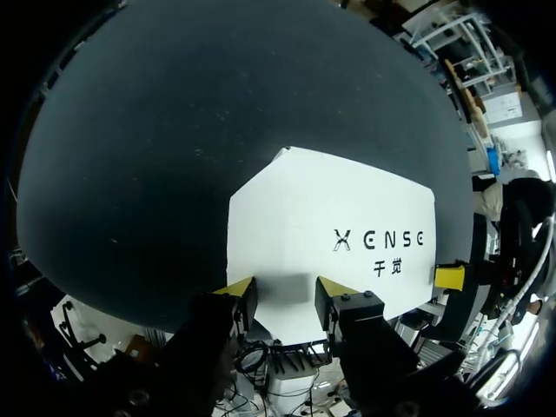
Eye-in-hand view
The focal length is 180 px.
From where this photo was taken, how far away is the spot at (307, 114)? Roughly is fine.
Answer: The spot at (307, 114) sits about 0.17 m away.
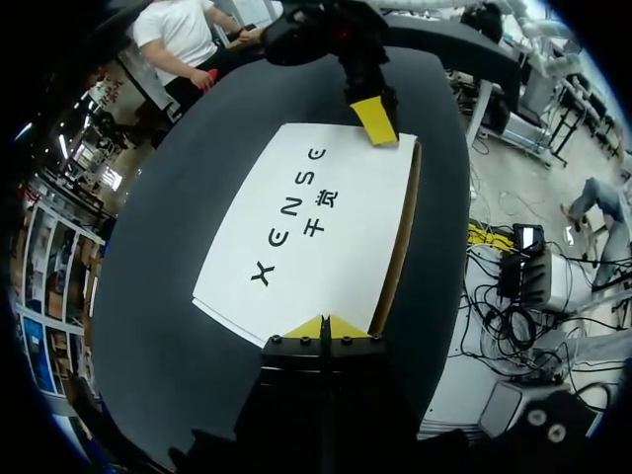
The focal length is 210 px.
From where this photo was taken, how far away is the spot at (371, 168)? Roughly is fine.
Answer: The spot at (371, 168) sits about 0.15 m away.
